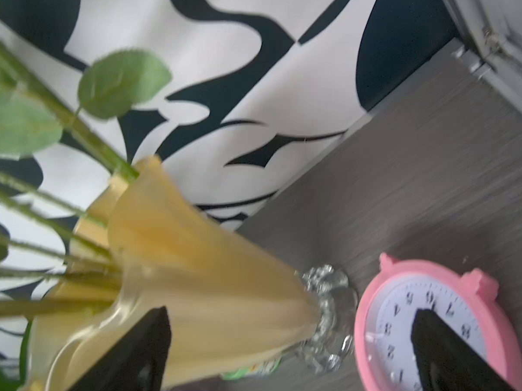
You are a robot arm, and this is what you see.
Query: If the yellow vase at (x=235, y=298) and the pink alarm clock at (x=411, y=285) were accidentally swapped, on which side of the pink alarm clock at (x=411, y=285) would the yellow vase at (x=235, y=298) then be, left or right?
Result: right
Query: To put the pink alarm clock at (x=411, y=285) at the image centre by turning the camera, should the camera turn left or right?
Result: right
